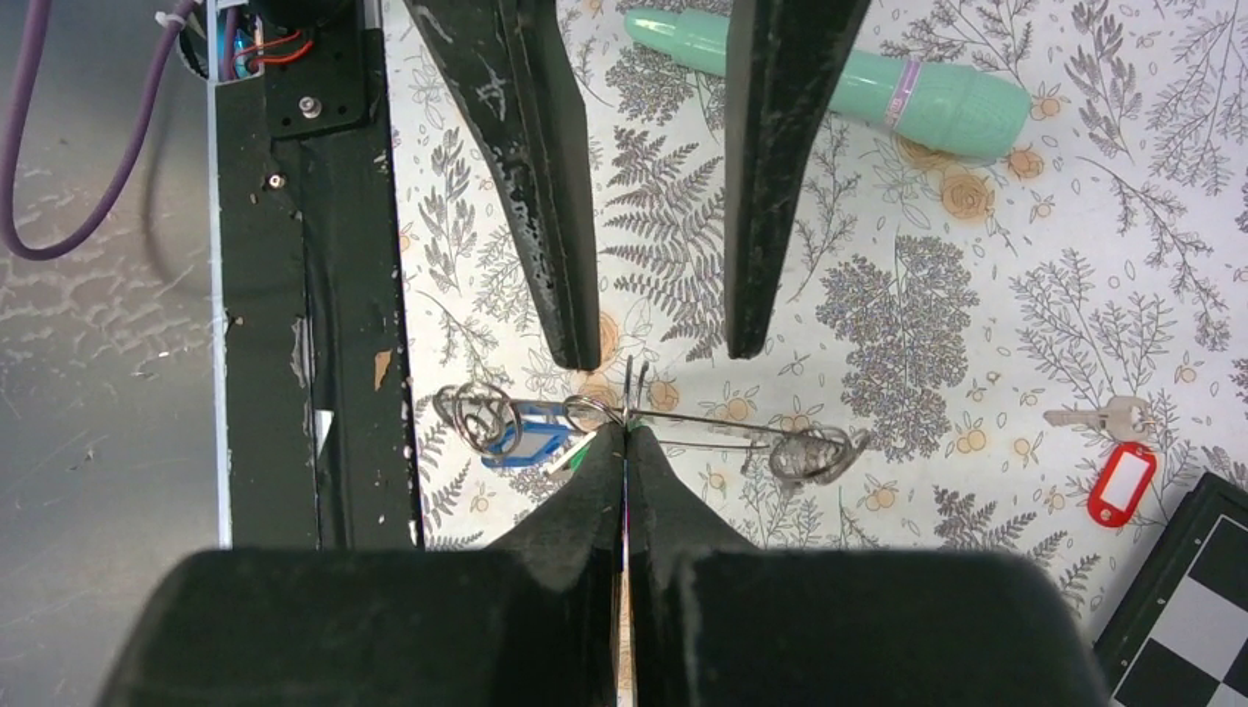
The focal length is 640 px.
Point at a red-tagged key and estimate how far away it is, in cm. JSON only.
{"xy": [1125, 479], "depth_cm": 34.0}
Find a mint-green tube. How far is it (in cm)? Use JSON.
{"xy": [960, 111], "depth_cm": 34.1}
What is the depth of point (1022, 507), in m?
0.345
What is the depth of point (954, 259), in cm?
36.8
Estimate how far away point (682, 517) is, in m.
0.090
